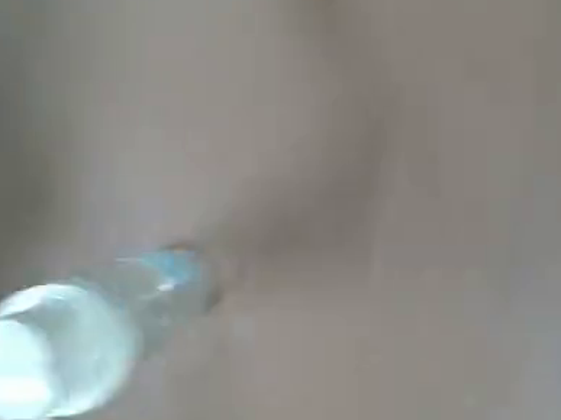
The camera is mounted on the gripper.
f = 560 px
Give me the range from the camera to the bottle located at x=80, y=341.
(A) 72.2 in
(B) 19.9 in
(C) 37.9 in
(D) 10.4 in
D
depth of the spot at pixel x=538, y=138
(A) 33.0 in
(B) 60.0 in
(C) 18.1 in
C
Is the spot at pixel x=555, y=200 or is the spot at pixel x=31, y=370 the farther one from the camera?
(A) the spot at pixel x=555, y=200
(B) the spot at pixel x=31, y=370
A
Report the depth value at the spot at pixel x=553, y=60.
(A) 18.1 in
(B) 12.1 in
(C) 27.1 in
A
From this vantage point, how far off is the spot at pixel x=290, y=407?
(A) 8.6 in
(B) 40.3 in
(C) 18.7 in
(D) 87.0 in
C
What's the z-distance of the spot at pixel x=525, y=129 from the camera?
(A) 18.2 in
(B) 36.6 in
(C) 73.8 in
A
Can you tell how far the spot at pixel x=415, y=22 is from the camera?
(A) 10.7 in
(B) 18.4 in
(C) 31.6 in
B
